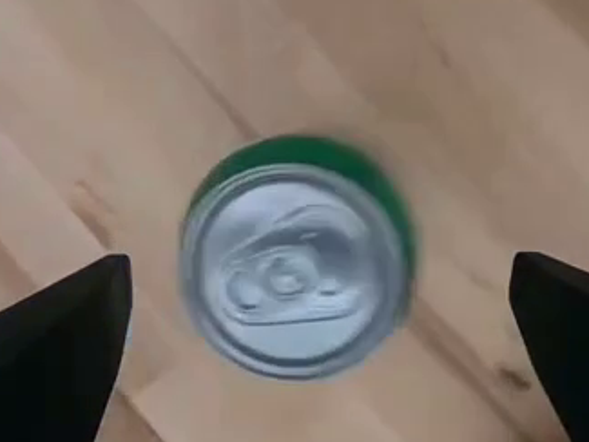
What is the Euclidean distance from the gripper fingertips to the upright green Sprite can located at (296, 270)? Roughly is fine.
about 6 cm

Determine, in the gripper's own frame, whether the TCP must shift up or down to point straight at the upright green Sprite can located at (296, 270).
down

